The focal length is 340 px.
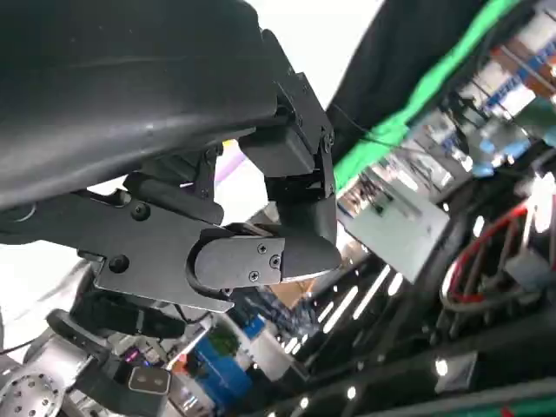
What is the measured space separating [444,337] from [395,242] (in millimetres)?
2268

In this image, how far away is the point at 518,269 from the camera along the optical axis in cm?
283.3

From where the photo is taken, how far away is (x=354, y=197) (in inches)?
253.79

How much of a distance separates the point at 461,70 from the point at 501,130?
23.0 centimetres

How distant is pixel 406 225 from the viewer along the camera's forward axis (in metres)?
1.50

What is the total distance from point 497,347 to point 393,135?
7.199 ft

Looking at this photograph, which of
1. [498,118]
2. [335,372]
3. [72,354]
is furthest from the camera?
[335,372]

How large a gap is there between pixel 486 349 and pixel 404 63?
253.1cm

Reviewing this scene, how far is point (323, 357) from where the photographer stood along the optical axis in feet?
15.31

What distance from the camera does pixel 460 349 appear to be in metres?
2.67

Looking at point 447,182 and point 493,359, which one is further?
point 447,182

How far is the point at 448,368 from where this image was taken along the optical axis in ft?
8.90

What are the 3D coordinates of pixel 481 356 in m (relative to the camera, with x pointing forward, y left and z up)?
(2.558, -1.504, -1.115)

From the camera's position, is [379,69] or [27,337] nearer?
[27,337]

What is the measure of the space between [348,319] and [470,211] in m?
2.28

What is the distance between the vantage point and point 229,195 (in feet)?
2.07

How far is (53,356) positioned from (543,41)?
13.871ft

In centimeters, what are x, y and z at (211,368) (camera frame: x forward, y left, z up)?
(492.8, 102.9, -231.1)

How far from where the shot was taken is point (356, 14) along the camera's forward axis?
1.460ft

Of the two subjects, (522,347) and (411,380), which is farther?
(411,380)

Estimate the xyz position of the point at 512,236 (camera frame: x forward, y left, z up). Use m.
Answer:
(3.391, -2.296, -0.270)

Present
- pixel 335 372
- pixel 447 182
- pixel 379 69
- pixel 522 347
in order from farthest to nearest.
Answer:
pixel 447 182 > pixel 335 372 > pixel 522 347 > pixel 379 69

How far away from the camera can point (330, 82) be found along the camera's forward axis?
1.916 ft
